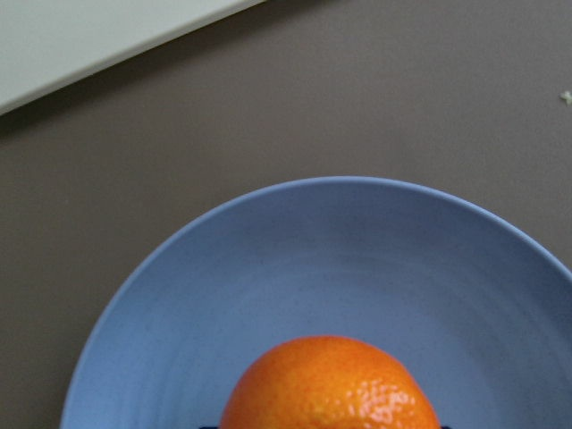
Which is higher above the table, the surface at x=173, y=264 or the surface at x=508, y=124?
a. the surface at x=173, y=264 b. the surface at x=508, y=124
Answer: a
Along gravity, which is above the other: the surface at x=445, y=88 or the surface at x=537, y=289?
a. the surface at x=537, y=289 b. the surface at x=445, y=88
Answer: a
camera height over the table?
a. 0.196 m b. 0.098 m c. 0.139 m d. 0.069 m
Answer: a
